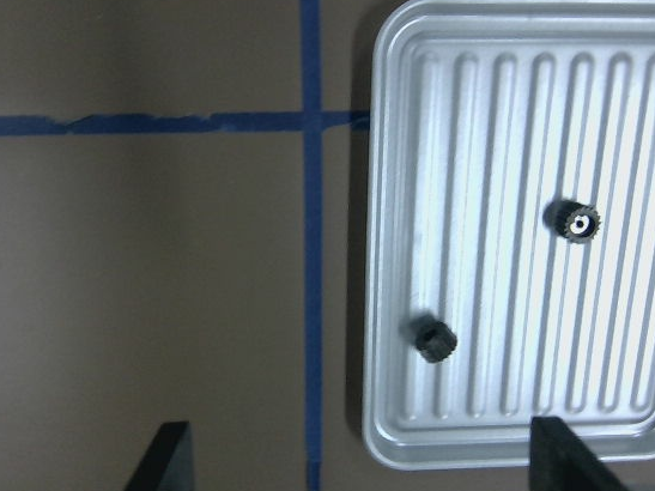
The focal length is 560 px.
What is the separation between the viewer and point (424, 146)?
0.292 m

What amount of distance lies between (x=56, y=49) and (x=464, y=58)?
203 millimetres

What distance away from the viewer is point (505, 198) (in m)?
0.303

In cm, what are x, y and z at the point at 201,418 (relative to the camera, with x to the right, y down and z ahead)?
(-7.4, 10.1, 32.7)

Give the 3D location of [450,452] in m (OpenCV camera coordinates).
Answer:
(0.074, 0.124, 0.339)

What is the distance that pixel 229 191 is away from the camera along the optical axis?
0.960 feet

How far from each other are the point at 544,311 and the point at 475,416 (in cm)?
7.5

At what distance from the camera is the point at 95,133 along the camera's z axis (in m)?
0.280

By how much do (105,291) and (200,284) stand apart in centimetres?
5.2

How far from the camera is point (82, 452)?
0.329 meters

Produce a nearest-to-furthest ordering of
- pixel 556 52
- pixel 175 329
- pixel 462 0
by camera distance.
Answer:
pixel 462 0
pixel 556 52
pixel 175 329

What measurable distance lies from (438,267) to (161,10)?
0.643 feet

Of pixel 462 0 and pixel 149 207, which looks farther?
pixel 149 207

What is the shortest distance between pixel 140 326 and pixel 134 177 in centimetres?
8.3

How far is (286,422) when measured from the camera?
332mm

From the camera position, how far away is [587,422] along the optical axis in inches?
13.58

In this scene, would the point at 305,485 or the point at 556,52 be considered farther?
the point at 305,485

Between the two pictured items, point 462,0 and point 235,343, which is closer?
point 462,0

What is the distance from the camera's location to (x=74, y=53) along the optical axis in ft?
0.885

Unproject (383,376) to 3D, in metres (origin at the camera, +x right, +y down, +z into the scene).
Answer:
(0.033, 0.076, 0.326)

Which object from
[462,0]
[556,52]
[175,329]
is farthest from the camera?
[175,329]

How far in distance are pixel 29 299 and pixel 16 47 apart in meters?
0.132

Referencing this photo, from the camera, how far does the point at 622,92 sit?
0.292m
